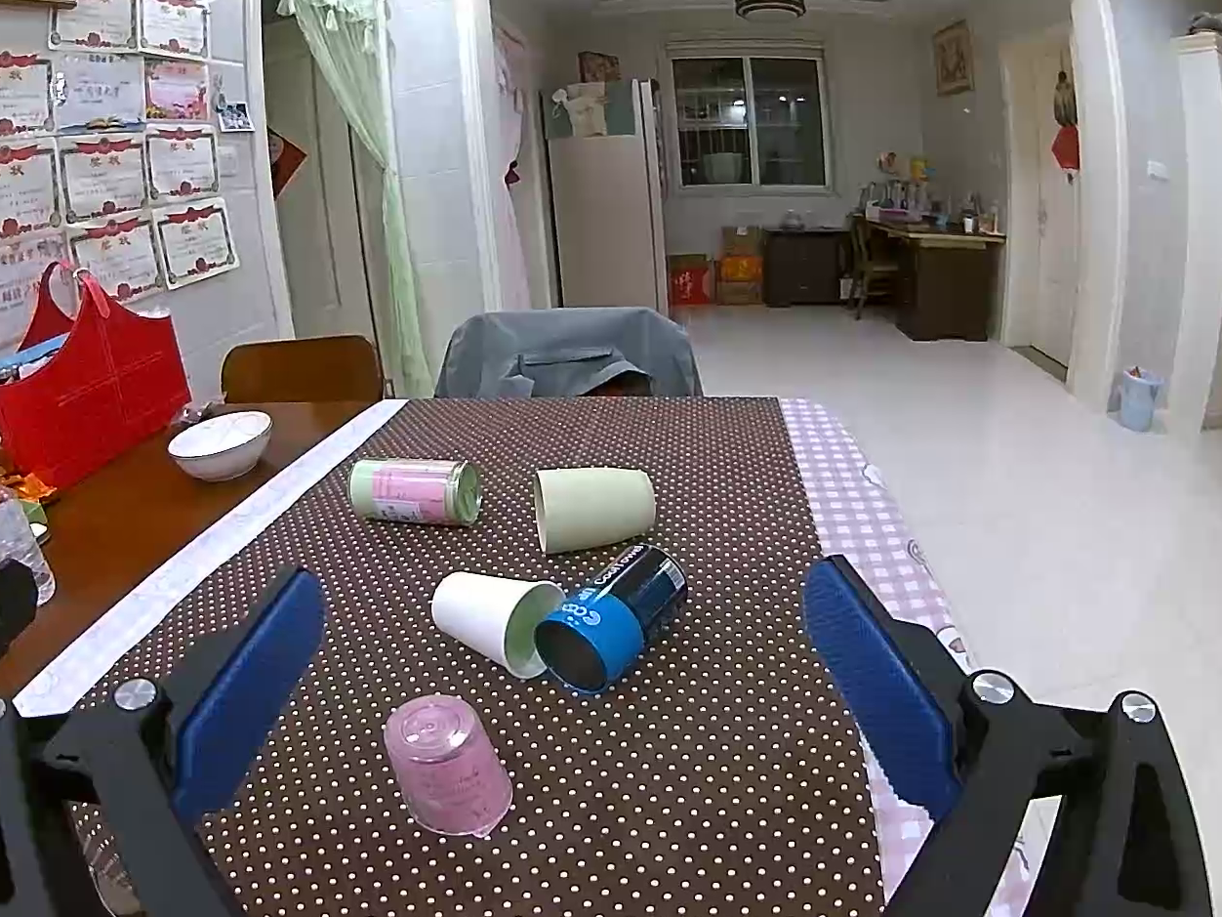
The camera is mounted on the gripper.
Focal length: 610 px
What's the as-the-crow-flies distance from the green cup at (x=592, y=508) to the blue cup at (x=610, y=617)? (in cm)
About 16.1 cm.
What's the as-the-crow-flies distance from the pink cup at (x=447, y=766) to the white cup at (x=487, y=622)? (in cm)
About 13.3 cm.
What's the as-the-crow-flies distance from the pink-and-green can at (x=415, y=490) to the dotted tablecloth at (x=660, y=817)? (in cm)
About 40.2 cm.
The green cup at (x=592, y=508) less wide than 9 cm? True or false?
True.
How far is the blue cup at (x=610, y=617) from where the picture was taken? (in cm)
About 37.7 cm.
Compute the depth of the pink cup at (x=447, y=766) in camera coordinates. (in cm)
About 26.7 cm.
